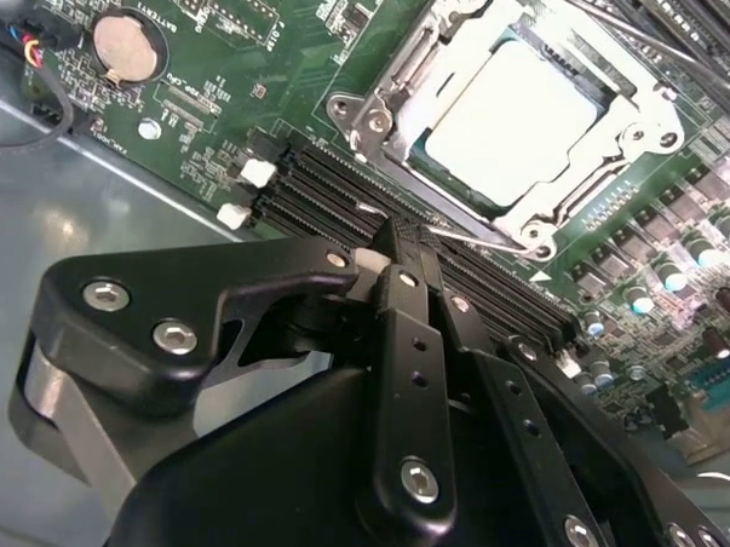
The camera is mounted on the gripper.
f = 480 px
Question: What distance is the cpu cover at pixel (x=616, y=99) from the camera at?
(A) 144 mm
(B) 255 mm
(C) 451 mm
(D) 81 mm
Answer: A

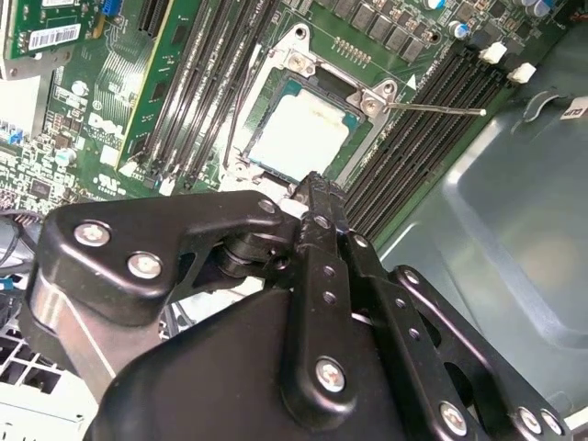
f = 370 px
Question: What distance is point (x=57, y=263) from the camera at?
(A) 139 mm
(B) 64 mm
(C) 13 mm
(D) 29 mm
Answer: B

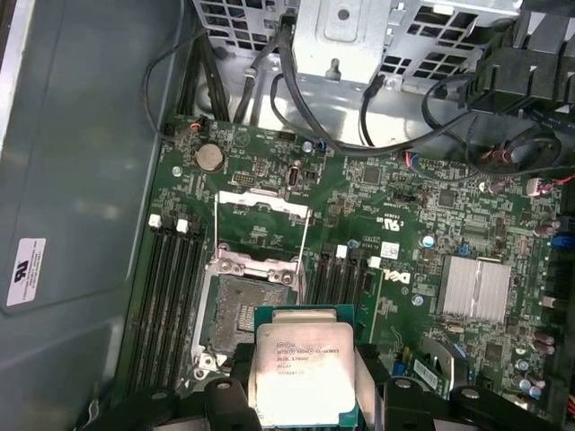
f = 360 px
Question: What distance is the cpu cover at pixel (x=265, y=200) from the camera at?
(A) 146 mm
(B) 269 mm
Answer: B

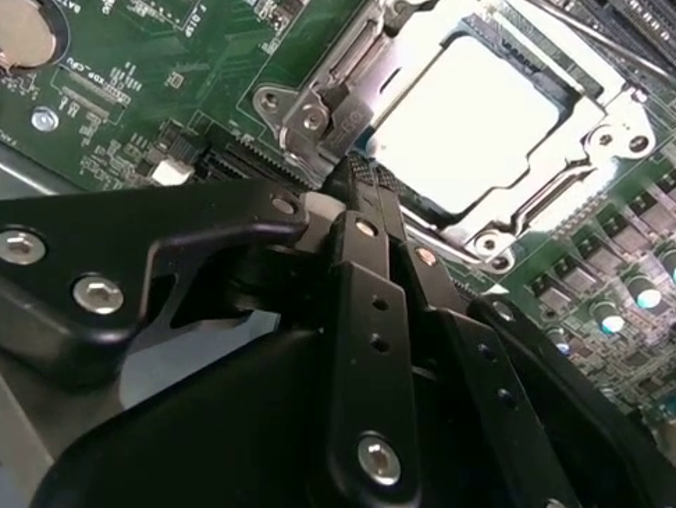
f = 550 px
Question: What distance is the cpu cover at pixel (x=430, y=21) from the camera at?
(A) 242 mm
(B) 753 mm
(C) 427 mm
(D) 137 mm
Answer: D

